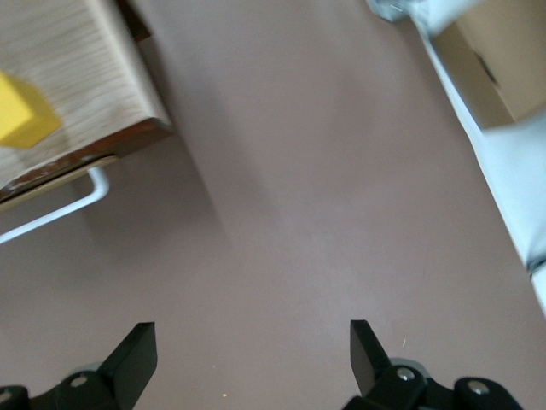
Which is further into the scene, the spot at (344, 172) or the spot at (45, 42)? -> That's the spot at (344, 172).
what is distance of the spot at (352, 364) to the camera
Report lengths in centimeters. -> 14.7 centimetres.
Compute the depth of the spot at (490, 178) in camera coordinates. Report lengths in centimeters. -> Depth: 47.8 centimetres.
